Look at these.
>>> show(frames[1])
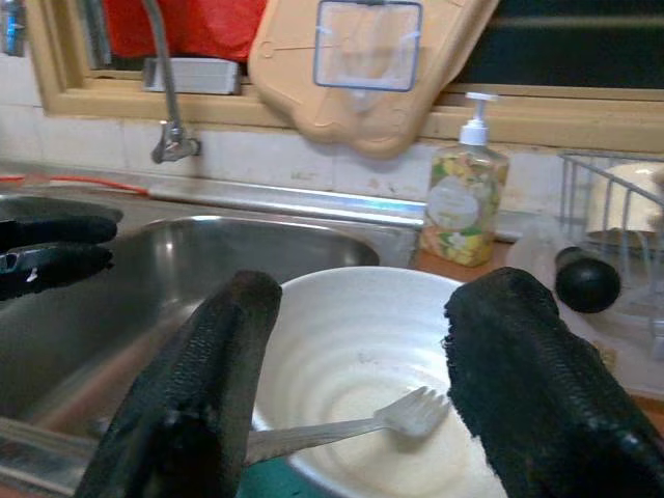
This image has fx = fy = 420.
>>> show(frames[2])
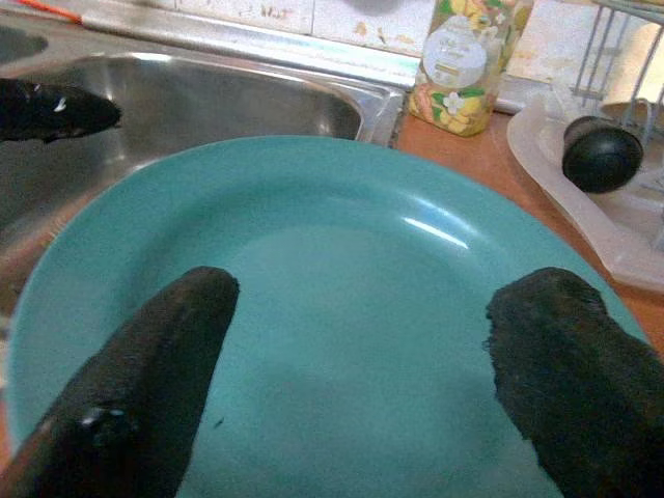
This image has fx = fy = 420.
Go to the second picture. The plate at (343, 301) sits 7.2 in from the camera.
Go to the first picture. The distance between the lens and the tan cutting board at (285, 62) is 22.4 in.
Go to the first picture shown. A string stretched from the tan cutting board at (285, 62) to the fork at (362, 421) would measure 19.5 in.
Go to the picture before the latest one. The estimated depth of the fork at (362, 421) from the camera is 8.4 in.
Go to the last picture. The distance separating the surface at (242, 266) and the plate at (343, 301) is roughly 1.9 in.
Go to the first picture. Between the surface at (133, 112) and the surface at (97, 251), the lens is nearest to the surface at (97, 251).
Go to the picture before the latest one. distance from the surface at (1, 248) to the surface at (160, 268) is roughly 12.4 in
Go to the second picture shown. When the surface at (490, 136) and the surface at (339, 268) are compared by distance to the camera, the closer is the surface at (339, 268).
